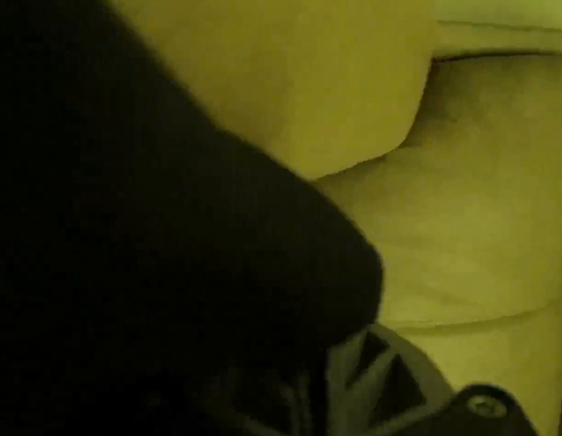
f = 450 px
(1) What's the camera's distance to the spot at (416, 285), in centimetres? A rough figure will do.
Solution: 39 cm.
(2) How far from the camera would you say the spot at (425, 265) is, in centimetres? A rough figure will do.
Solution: 39 cm.
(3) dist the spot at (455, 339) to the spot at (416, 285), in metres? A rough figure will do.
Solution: 0.07 m.
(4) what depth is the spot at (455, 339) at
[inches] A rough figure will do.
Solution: 16 in.
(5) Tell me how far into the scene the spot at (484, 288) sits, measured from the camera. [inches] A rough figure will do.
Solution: 16 in.
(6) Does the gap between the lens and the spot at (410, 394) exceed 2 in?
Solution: Yep.
